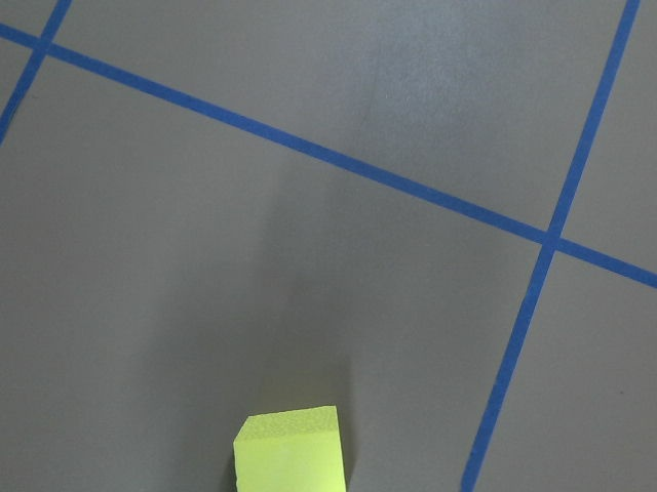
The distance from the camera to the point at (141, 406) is thirty-three centimetres.
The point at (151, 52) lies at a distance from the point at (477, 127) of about twenty-five centimetres.
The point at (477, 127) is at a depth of thirty-five centimetres.
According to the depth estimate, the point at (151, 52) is thirty-five centimetres from the camera.
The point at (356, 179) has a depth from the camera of thirty-four centimetres.
